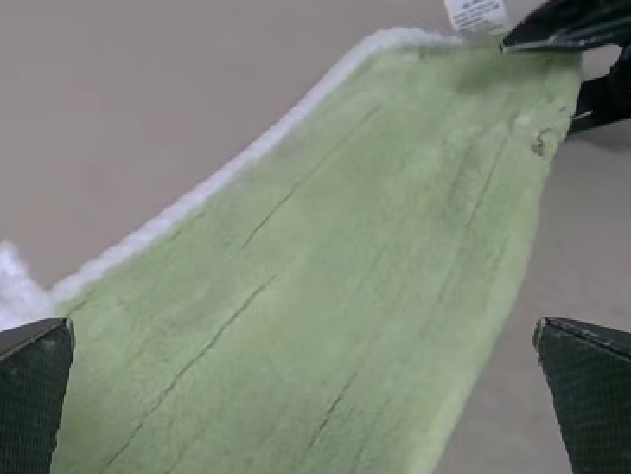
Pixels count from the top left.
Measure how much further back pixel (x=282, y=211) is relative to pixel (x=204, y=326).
Pixel (x=282, y=211) sits 2.1 inches further back.

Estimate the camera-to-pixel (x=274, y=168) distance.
That's 10.2 inches.

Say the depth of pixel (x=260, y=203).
Pixel (x=260, y=203) sits about 9.5 inches away.

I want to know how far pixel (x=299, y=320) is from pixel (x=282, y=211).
About 2.1 inches, straight-line.

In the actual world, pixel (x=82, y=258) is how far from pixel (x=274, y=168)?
Just about 3.3 inches.

